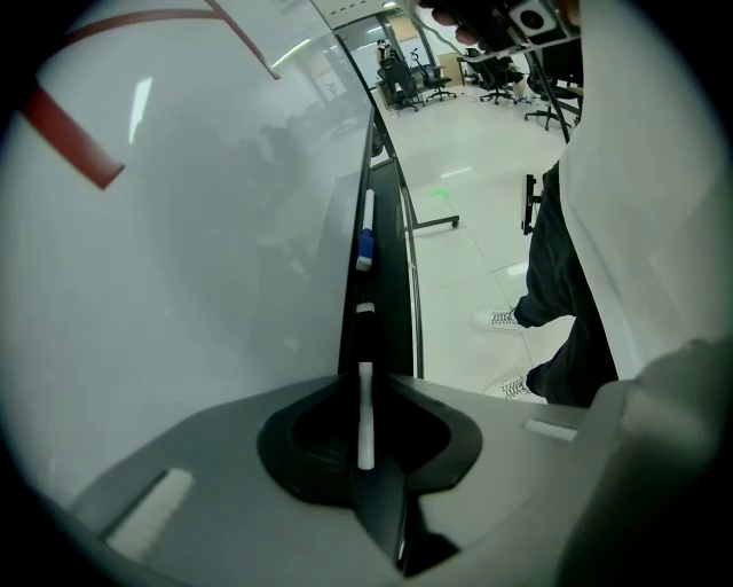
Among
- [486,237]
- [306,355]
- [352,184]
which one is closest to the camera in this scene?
[306,355]

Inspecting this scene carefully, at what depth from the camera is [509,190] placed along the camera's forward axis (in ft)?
3.708

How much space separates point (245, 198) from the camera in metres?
0.062

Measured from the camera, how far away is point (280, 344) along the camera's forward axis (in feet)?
0.241

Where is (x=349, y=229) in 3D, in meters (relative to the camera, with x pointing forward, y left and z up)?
(0.162, 0.017, 0.059)

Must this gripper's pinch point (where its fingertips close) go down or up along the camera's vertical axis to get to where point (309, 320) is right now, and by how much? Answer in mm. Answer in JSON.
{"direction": "up", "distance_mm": 36}

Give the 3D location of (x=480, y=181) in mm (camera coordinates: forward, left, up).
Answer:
(1281, -1054, 1019)

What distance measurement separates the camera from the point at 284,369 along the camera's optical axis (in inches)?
3.55

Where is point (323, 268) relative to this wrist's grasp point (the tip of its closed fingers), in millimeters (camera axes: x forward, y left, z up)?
(4, 38, 68)

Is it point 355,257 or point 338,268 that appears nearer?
point 338,268

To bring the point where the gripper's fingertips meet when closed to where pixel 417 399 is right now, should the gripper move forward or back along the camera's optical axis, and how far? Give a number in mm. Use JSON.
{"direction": "back", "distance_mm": 39}

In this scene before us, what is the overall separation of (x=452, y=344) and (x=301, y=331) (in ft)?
3.040

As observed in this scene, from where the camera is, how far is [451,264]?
1046 mm

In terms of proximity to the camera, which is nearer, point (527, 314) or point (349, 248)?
point (349, 248)

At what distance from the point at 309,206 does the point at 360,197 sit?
0.102 m

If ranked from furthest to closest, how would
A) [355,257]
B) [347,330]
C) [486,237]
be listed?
[486,237]
[355,257]
[347,330]

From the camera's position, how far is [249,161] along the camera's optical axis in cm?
6.2

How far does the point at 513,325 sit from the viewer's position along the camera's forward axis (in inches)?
26.27

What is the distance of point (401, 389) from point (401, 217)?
0.145m

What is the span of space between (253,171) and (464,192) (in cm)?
173.7

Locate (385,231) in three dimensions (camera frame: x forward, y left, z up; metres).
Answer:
(0.159, -0.017, 0.057)

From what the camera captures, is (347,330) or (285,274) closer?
(285,274)

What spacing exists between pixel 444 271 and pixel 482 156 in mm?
1645

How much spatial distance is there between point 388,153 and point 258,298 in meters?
0.925

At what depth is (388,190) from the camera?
185 millimetres

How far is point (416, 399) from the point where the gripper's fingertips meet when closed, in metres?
0.042

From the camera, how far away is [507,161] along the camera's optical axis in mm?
1281
